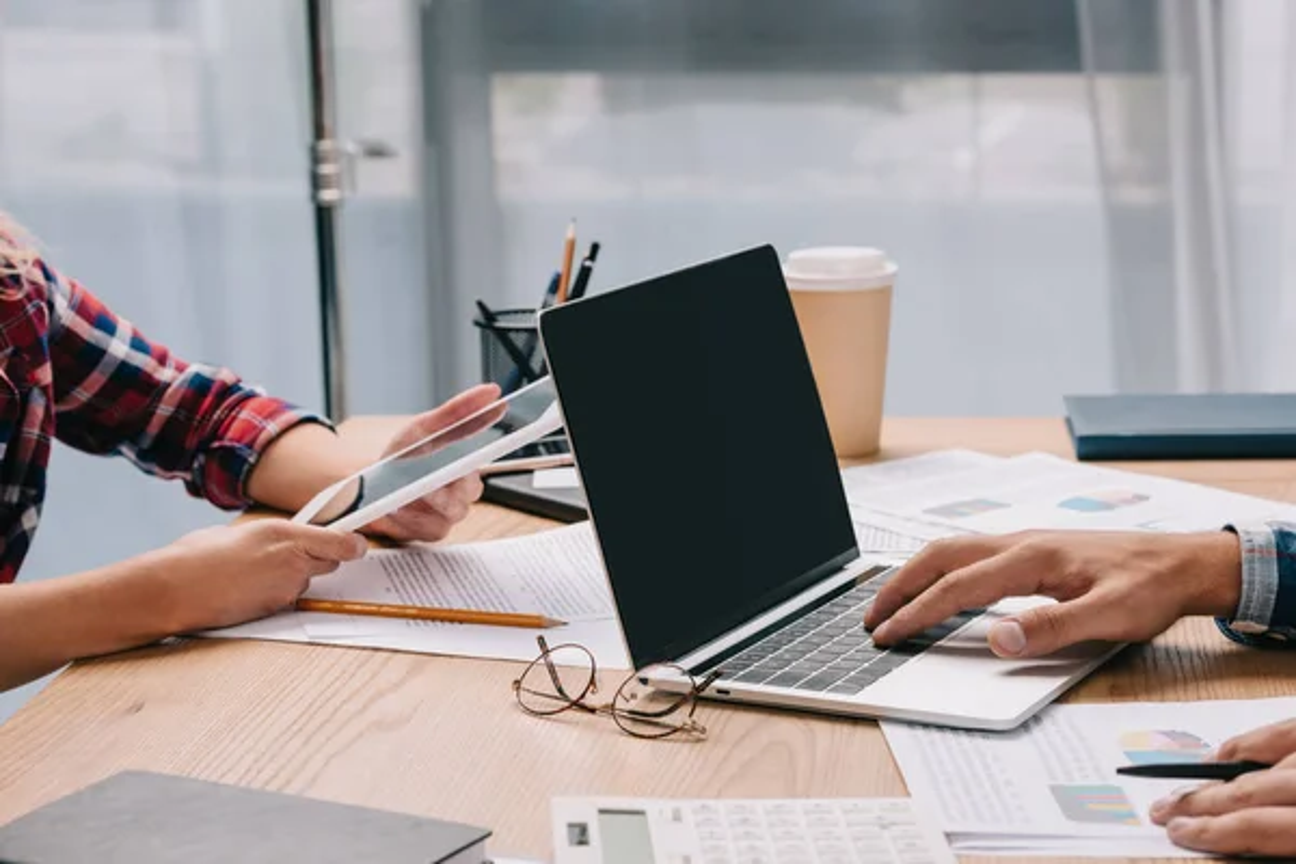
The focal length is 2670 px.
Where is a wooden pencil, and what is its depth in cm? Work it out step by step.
Location: (426, 614)
Opposite edges: (297, 603), (564, 623)
Span in pixels = sqrt((564 - 297)**2 + (623 - 603)**2) = 268 px
Physical span ~ 17.3 cm
Depth = focal length * physical span / span in pixels = 2670 * 17.3 / 268 = 172.4 cm
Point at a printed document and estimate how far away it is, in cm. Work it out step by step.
Location: (465, 584)
Opposite edges: (206, 636), (608, 588)
Span in pixels = sqrt((608 - 206)**2 + (636 - 588)**2) = 405 px
Physical span ~ 27.3 cm
Depth = focal length * physical span / span in pixels = 2670 * 27.3 / 405 = 180.0 cm
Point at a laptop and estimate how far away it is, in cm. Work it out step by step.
Location: (752, 510)
Opposite edges: (579, 303), (960, 726)
Span in pixels = sqrt((960 - 579)**2 + (726 - 303)**2) = 569 px
Physical span ~ 34.9 cm
Depth = focal length * physical span / span in pixels = 2670 * 34.9 / 569 = 163.8 cm
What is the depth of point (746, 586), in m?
1.655
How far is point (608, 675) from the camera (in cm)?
162.0
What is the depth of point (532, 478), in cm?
203.9
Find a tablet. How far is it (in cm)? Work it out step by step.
Location: (448, 459)
Opposite edges: (294, 521), (558, 411)
Span in pixels = sqrt((558 - 294)**2 + (521 - 411)**2) = 286 px
Physical span ~ 19.4 cm
Depth = focal length * physical span / span in pixels = 2670 * 19.4 / 286 = 181.1 cm
